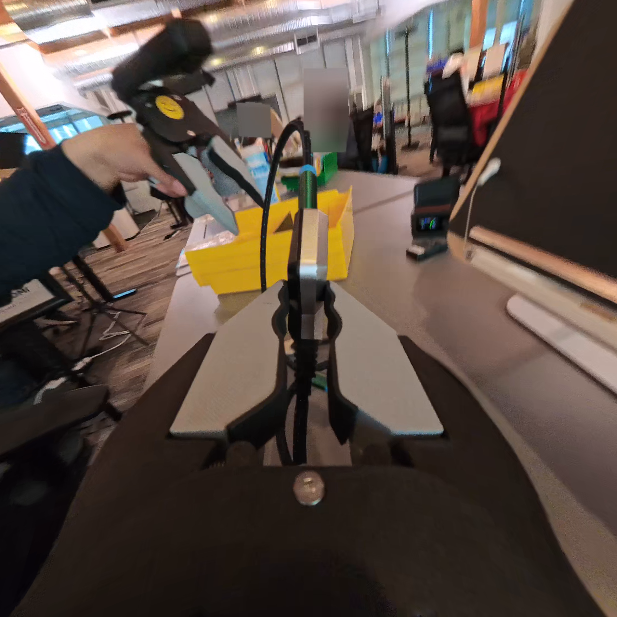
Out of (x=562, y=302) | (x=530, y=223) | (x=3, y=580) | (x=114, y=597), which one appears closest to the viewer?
(x=114, y=597)

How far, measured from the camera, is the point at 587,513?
155mm

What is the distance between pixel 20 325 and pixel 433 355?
2.714 feet

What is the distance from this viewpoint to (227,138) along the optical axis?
1.093 feet

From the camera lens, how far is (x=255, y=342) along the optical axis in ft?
0.297

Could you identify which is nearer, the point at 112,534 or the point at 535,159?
the point at 112,534

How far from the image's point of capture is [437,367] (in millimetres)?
82

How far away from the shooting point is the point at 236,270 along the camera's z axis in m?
0.460

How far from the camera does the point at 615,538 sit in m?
0.145

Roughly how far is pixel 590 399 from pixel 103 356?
8.114 feet

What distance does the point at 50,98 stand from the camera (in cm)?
434.3

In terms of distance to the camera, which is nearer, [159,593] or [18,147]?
[159,593]

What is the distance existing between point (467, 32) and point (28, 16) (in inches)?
264.23

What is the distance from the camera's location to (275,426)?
74mm

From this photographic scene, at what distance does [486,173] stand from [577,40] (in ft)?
0.323

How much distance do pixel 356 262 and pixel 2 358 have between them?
7.285 feet

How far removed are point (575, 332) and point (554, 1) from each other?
7980 mm

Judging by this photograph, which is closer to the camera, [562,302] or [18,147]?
[562,302]

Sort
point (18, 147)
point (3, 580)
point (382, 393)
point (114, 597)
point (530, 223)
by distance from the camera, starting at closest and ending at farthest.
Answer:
point (114, 597)
point (382, 393)
point (530, 223)
point (3, 580)
point (18, 147)

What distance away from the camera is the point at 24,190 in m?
0.286

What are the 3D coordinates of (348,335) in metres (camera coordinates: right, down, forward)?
(0.015, 0.010, 0.095)

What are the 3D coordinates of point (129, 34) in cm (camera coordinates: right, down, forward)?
(-309.1, -473.2, 450.2)

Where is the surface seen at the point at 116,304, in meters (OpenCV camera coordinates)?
(-2.017, -0.041, 2.746)
